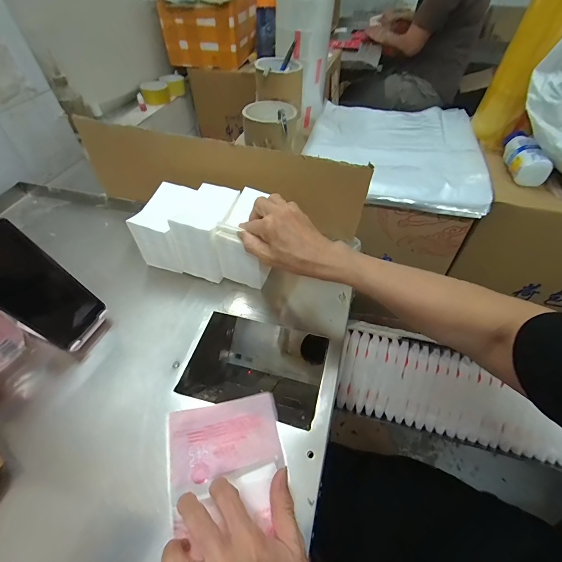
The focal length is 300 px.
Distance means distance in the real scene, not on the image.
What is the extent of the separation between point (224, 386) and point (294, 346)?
151 millimetres

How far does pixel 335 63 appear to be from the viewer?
113.6 cm

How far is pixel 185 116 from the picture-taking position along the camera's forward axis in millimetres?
1114

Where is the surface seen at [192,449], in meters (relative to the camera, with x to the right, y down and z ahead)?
(-0.098, 0.186, 0.333)

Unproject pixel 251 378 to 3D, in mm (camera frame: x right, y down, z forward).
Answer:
(-50, 168, 523)

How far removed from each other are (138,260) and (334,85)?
3.344 feet

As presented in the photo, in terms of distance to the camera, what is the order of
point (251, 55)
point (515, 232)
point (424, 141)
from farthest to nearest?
1. point (251, 55)
2. point (424, 141)
3. point (515, 232)

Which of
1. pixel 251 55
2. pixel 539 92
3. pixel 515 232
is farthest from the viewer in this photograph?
pixel 251 55

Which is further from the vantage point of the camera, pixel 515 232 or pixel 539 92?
pixel 515 232

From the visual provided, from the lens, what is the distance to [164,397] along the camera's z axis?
1.229 feet

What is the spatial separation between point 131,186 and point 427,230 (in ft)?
1.853

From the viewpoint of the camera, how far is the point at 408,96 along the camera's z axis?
139.4 cm

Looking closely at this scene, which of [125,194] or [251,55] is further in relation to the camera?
[251,55]

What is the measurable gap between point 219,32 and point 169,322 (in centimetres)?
99.6

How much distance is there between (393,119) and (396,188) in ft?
0.958

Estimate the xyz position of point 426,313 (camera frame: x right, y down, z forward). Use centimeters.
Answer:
(16.2, 3.6, 33.5)

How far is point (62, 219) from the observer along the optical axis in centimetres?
59.9

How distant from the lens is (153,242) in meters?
0.453

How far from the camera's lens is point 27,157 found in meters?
0.640

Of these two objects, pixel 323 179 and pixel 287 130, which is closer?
pixel 323 179

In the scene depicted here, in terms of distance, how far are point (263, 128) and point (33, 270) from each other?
1.338 feet

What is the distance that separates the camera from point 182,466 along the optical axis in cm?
32.2

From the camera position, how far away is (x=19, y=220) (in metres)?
0.576
